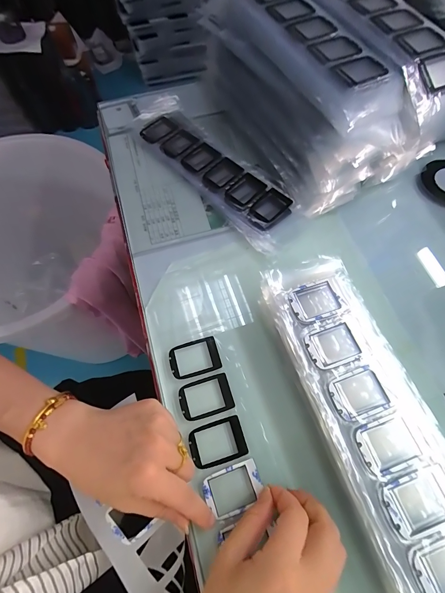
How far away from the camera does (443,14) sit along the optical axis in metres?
0.34

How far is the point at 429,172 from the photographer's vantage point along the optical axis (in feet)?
1.34

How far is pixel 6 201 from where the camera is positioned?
80.3 cm

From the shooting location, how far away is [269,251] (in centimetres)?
36.5

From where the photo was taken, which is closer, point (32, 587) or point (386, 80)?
point (32, 587)

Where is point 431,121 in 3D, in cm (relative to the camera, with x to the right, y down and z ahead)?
(22.3, -18.7, 31.7)

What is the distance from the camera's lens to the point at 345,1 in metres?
0.35

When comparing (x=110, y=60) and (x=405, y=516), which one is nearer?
(x=405, y=516)

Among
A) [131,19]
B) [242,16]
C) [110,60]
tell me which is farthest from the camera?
[110,60]

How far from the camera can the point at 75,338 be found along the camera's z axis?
664 millimetres

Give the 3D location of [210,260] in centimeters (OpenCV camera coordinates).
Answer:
(-1.4, -4.4, 36.2)

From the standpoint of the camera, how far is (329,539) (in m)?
0.21

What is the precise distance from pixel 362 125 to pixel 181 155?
0.750ft

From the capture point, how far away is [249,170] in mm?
404

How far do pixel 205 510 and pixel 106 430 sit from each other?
0.10 m

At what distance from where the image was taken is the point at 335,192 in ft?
1.22

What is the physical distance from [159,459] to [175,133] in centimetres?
41.6

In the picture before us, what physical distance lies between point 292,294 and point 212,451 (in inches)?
6.46

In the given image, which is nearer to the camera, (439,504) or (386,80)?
(439,504)

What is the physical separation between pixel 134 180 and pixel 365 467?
0.41 metres

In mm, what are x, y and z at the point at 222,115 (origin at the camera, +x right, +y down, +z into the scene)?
(0, -283, 465)

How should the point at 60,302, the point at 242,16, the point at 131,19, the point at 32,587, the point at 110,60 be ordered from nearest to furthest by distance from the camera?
the point at 32,587, the point at 242,16, the point at 60,302, the point at 131,19, the point at 110,60
